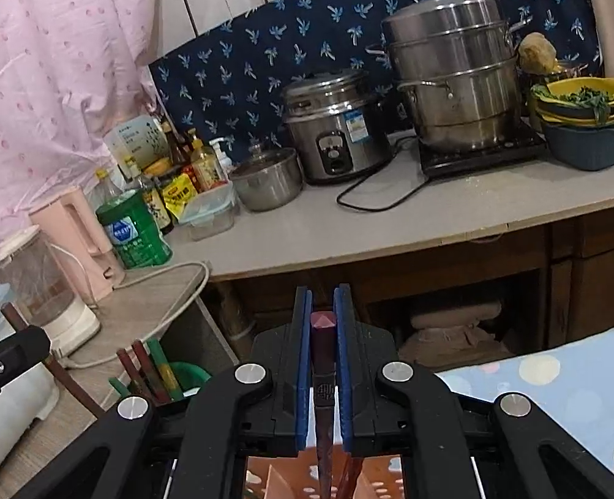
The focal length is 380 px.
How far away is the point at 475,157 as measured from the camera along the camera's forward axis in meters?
0.721

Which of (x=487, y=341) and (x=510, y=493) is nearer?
(x=510, y=493)

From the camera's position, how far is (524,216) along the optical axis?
55.2cm

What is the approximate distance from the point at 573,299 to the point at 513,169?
1.207ft

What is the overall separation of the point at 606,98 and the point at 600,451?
0.603 metres

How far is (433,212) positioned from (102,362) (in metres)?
0.636

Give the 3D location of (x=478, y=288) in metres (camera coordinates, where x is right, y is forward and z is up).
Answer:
(0.529, 1.094, -0.130)

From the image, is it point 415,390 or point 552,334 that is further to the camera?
point 552,334

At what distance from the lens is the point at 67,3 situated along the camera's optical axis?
774 millimetres

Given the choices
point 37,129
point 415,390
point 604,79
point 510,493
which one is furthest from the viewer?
point 37,129

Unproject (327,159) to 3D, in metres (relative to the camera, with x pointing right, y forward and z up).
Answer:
(0.049, 0.892, 0.215)

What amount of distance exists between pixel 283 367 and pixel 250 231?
79.8cm

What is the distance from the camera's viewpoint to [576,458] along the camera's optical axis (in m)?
0.046

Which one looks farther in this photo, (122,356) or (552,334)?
(552,334)

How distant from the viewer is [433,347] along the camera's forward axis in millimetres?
1082

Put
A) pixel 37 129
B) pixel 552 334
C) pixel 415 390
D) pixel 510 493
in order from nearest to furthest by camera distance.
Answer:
pixel 510 493 → pixel 415 390 → pixel 37 129 → pixel 552 334

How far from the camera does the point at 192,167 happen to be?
1.098m

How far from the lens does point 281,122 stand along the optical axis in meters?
1.195

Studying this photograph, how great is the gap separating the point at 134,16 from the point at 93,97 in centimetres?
32.2

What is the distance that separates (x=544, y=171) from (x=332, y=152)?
0.486 m

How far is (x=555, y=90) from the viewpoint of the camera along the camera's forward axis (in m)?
0.651

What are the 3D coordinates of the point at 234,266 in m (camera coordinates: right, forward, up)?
(-0.144, 0.751, -0.034)

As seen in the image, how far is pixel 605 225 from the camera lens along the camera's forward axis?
2.002 ft
